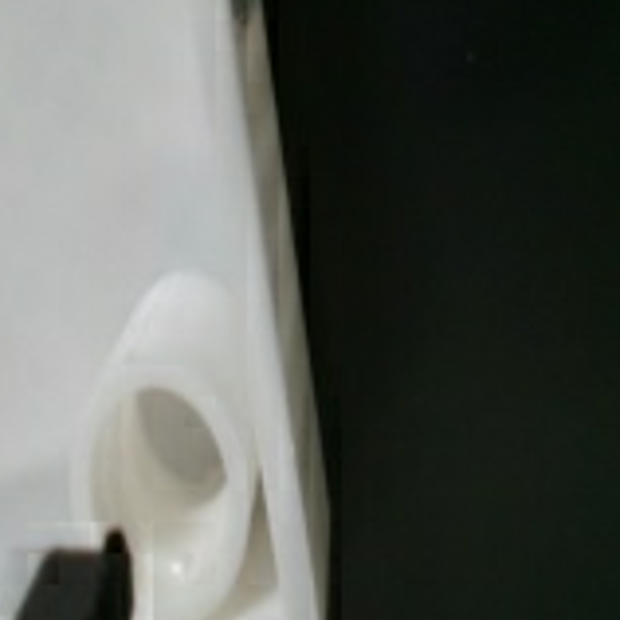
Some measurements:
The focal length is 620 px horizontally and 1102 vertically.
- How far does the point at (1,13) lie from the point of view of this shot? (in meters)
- about 0.12 m
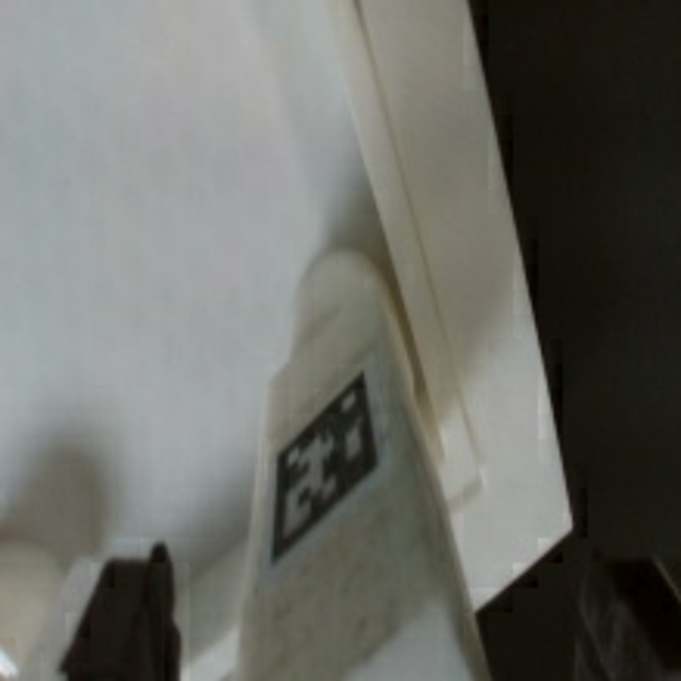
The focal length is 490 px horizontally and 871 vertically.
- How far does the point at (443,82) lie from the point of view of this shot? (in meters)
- about 0.11 m
